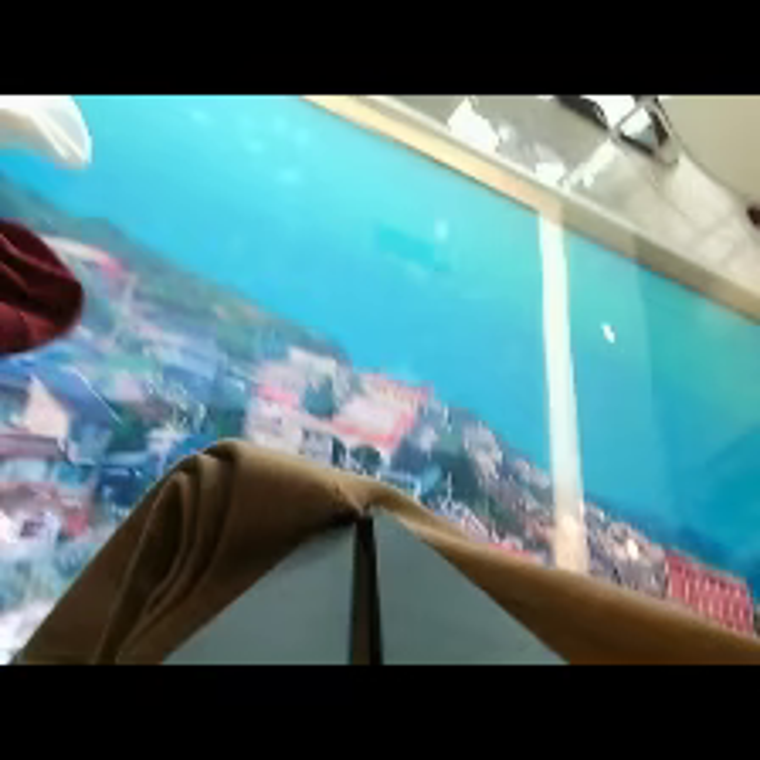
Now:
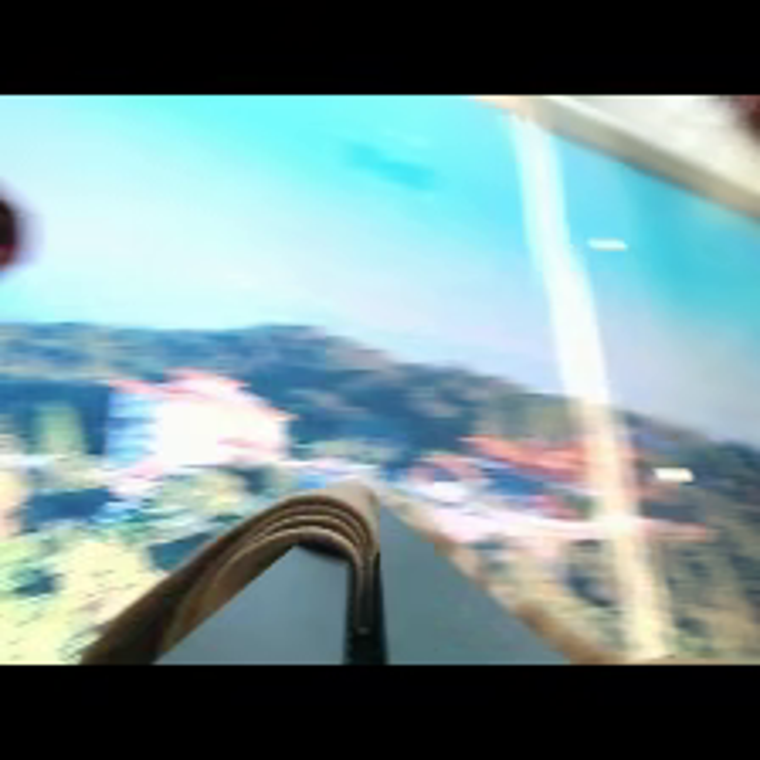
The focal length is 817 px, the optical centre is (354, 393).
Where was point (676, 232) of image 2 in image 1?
[683, 334]
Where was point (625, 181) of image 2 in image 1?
[635, 280]
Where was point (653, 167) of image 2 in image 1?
[661, 269]
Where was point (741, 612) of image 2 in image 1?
out of view
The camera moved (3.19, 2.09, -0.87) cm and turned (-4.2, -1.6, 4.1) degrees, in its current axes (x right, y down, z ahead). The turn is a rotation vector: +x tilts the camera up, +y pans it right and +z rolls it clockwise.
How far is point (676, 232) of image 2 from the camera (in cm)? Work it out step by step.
In image 1: (683, 334)
Lens distortion: small
Corrected for the turn = (683, 334) rotated by (4.2, 1.6, -4.1) degrees = (706, 248)
Disparity in x = 706 - 676 = 30 px
Pixels from centre = 706 - 354 = 352 px
Depth = (focal length · move right - pixels from centre · move ahead) / disparity = (817 · 3.19 - 352 · (-0.87)) / 30 = (2606.23 - (-306.24)) / 30 = 2912.47 / 30 = 97.1 cm
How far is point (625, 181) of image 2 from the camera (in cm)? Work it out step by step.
In image 1: (635, 280)
Lens distortion: small
Corrected for the turn = (635, 280) rotated by (4.2, 1.6, -4.1) degrees = (654, 196)
Disparity in x = 654 - 625 = 29 px
Pixels from centre = 654 - 354 = 300 px
Depth = (focal length · move right - pixels from centre · move ahead) / disparity = (817 · 3.19 - 300 · (-0.87)) / 29 = (2606.23 - (-261)) / 29 = 2867.23 / 29 = 98.9 cm
